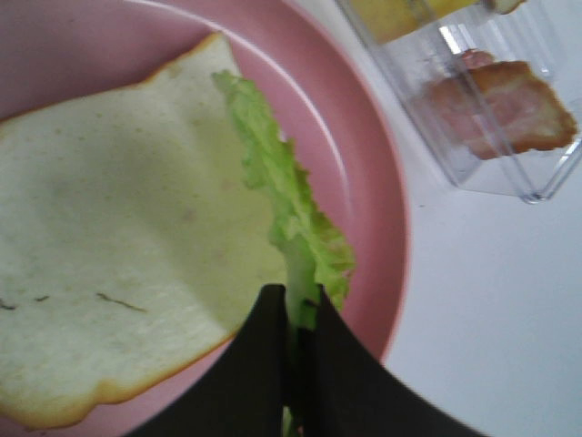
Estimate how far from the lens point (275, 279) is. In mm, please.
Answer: Depth: 181 millimeters.
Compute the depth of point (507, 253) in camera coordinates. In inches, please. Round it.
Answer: About 11 inches from the camera.
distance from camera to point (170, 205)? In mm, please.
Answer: About 162 millimeters from the camera.
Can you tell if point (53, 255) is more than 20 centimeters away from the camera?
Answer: No.
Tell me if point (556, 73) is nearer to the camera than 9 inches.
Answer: No.
